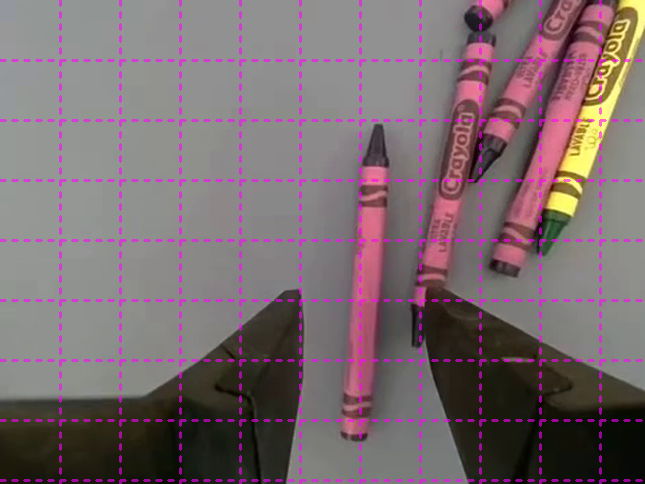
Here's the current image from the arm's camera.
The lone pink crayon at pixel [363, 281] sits 12.1 cm from the camera.
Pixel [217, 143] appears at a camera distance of 12.9 cm.
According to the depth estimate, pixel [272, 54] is 12.7 cm from the camera.
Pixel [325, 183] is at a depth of 12.7 cm.
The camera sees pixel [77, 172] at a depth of 13.2 cm.
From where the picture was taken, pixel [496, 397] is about 7.4 cm away.
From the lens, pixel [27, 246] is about 13.3 cm away.
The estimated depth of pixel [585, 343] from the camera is 12.2 cm.
